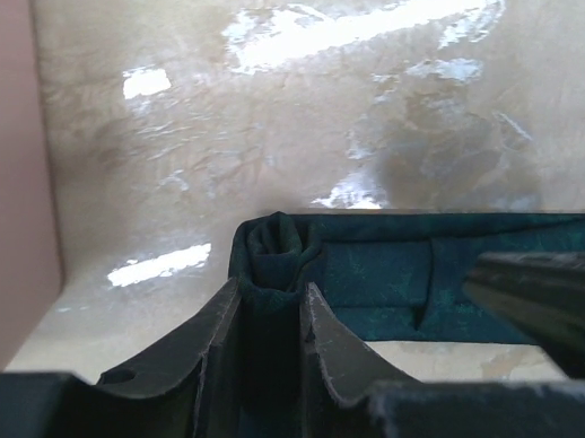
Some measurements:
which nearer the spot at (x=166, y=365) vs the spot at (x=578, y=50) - the spot at (x=166, y=365)
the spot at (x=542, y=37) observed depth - 7.5 in
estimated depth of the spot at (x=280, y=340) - 5.2 in
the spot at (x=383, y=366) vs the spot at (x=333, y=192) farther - the spot at (x=333, y=192)
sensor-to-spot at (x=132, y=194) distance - 7.7 in
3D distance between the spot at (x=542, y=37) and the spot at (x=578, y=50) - 0.7 in
